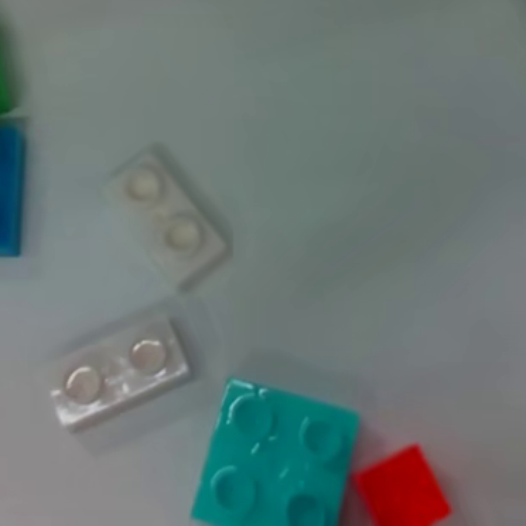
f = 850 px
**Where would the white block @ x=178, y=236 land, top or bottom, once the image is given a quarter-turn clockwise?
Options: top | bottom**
top

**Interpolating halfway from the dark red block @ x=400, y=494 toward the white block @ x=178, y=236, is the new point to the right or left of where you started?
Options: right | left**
left

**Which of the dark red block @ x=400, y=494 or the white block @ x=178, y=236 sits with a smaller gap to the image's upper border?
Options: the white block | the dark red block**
the white block

